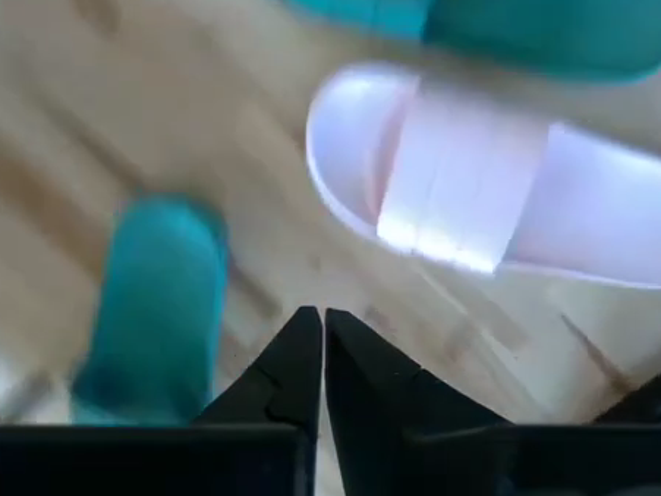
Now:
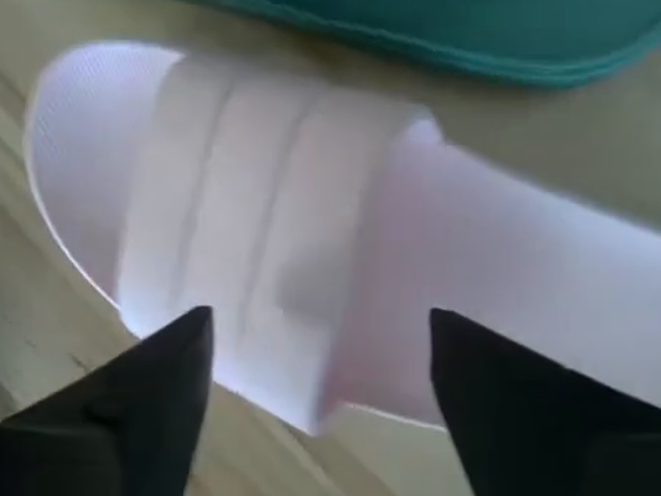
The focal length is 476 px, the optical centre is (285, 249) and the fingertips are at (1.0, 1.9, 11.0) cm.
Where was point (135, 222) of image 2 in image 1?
[396, 182]
